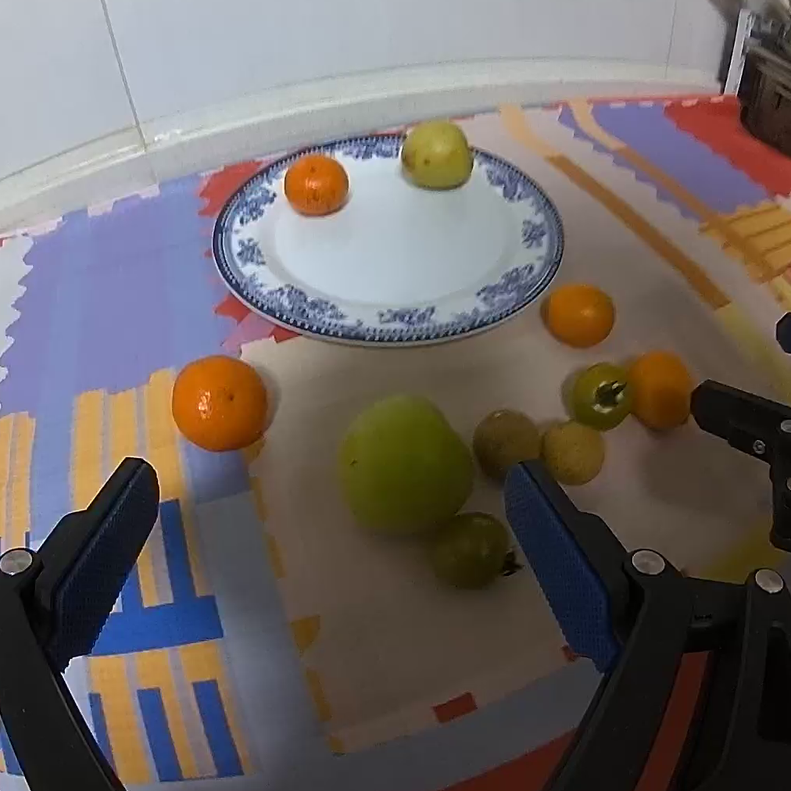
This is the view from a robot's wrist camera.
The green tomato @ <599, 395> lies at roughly 17.2 cm from the camera.
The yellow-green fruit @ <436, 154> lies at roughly 29.1 cm from the camera.
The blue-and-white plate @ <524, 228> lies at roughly 27.1 cm from the camera.
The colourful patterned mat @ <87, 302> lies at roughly 27.8 cm from the camera.
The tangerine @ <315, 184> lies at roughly 28.8 cm from the camera.
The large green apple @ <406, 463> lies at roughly 14.6 cm from the camera.
